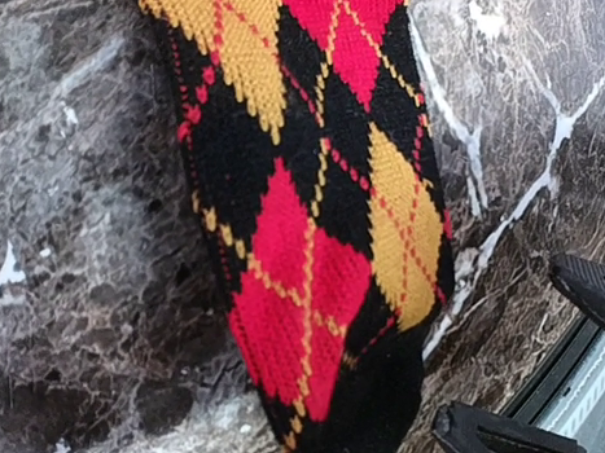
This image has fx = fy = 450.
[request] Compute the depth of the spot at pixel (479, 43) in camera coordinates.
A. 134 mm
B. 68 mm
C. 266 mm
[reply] A
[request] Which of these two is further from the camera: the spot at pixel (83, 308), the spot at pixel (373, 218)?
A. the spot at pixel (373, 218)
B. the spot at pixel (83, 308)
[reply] A
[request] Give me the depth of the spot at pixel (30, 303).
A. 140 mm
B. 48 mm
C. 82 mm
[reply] C
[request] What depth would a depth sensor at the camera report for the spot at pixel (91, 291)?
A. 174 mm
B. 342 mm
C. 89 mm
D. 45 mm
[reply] C
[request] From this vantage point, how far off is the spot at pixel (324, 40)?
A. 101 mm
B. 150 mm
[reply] A
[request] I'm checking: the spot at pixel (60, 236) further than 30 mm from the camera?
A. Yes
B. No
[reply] A
